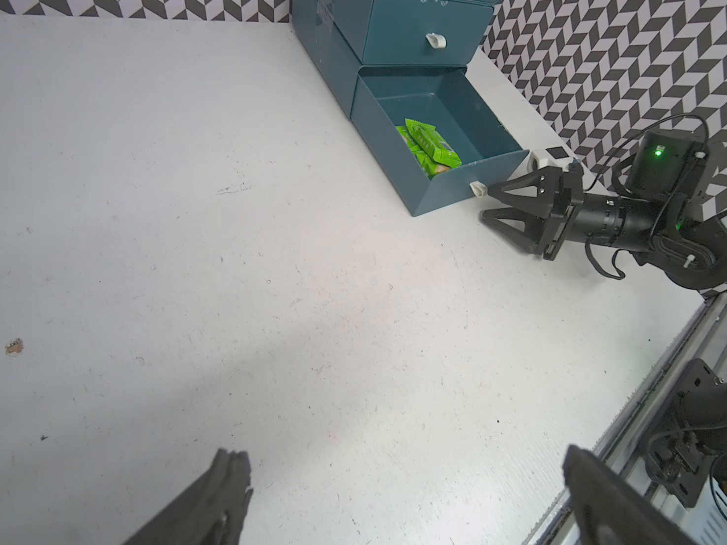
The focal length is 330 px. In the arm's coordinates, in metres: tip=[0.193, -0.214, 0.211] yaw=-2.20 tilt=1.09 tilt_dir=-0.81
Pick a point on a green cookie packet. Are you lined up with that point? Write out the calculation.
Green cookie packet: at (436, 146)
Where the gripper would land if lowered straight down: (306, 487)
Offset right in the image ~ 0.122 m
Offset up in the image ~ 0.373 m
Image right, in the arm's axes = (cos(yaw), sin(yaw)) = (cos(-2.20), sin(-2.20)) = (-0.589, -0.808)
Image up, in the arm's axes = (-sin(yaw), cos(yaw)) = (0.808, -0.589)
Move = offset right * image right + offset up * image up = 0.122 * (-0.589, -0.808) + 0.373 * (0.808, -0.589) = (0.230, -0.318) m
Goal = tip + move = (0.193, -0.214) + (0.230, -0.318) = (0.423, -0.532) m
Length of the move = sqrt(0.230**2 + (-0.318)**2) = 0.392 m
Lined up (within 0.02 m)? 0.392 >= 0.02, so no
